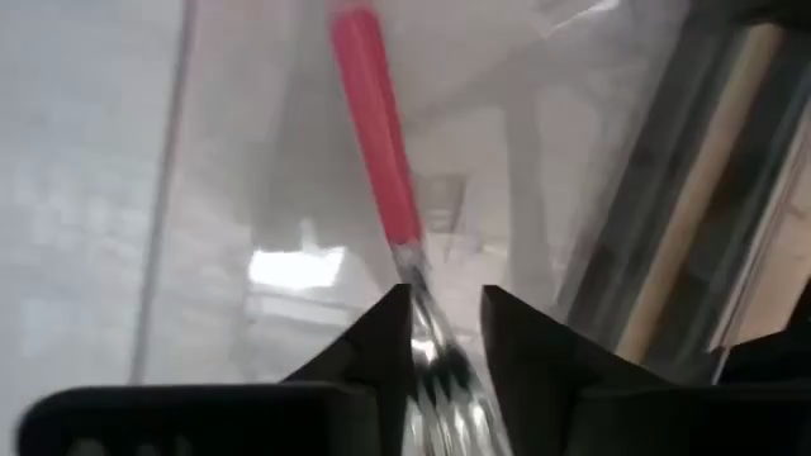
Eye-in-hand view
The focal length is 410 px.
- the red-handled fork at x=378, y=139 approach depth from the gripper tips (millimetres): 90
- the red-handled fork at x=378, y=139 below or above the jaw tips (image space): above
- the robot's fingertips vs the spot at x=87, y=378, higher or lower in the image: higher
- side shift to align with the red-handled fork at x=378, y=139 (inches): left: 1.0
